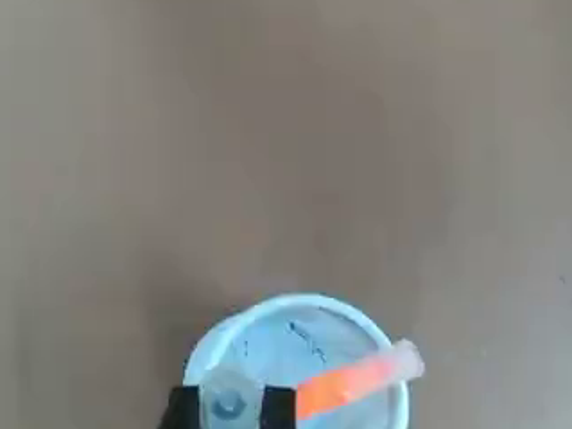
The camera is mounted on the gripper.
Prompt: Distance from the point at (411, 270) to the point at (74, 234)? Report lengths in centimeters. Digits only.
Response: 19.2

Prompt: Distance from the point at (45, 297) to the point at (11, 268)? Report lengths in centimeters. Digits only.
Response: 2.3

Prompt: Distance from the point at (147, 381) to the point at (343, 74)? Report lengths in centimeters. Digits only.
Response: 21.0

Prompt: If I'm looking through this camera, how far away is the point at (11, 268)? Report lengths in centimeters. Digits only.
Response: 35.6

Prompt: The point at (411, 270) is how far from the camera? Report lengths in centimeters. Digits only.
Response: 41.0

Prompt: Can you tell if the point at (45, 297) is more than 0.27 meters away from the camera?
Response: Yep.

